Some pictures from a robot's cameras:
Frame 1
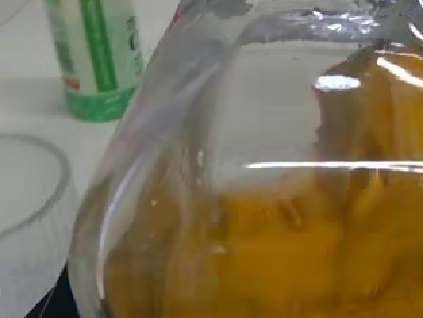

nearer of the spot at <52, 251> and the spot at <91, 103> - the spot at <52, 251>
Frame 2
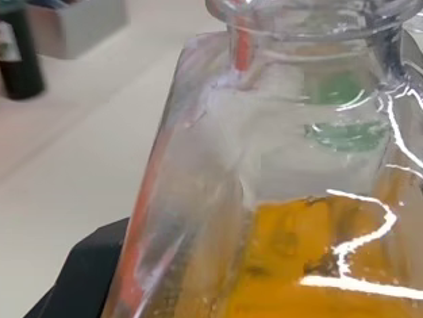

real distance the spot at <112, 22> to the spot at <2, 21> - 15.8 cm
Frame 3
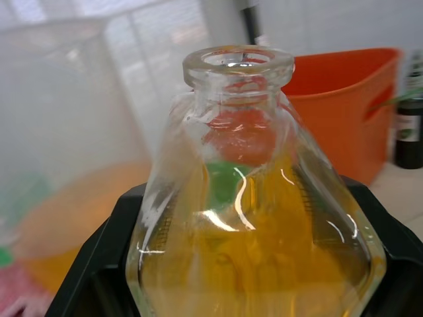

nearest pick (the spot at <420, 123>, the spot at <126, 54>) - the spot at <420, 123>
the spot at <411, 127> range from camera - 30.6 cm
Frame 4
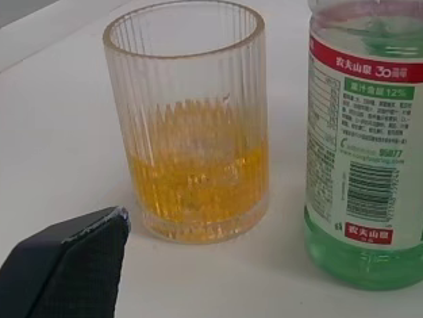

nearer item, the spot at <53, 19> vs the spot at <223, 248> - the spot at <223, 248>
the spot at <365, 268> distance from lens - 20.5 cm
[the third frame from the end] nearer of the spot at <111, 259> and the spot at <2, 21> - the spot at <111, 259>
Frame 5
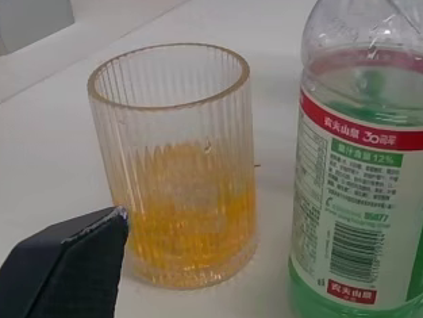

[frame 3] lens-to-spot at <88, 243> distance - 6.2 cm
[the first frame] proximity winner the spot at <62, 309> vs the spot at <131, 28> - the spot at <62, 309>
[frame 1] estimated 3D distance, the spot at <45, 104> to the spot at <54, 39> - 6.2 cm
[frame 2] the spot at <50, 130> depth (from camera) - 46.0 cm
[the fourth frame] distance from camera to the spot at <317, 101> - 19.0 cm
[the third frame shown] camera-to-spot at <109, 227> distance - 6.4 cm
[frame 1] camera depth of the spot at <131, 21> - 39.3 cm
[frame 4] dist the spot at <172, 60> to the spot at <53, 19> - 36.9 cm
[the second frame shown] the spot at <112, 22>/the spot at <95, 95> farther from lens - the spot at <112, 22>
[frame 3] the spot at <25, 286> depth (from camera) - 25.1 cm
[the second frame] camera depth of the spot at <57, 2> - 54.6 cm
